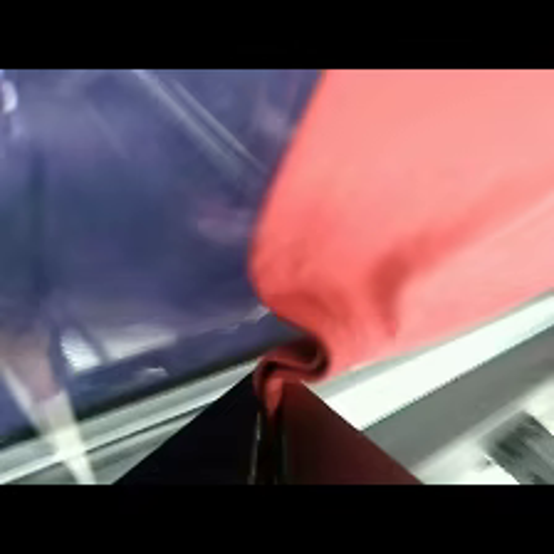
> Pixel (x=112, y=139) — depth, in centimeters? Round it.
12 centimeters
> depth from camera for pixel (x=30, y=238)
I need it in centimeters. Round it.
12 centimeters
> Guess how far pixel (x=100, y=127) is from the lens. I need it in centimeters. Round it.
11 centimeters
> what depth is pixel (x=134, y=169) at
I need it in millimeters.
123 millimeters
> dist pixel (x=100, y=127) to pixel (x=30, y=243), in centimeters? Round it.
3 centimeters
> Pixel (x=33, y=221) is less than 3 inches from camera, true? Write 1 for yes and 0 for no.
0
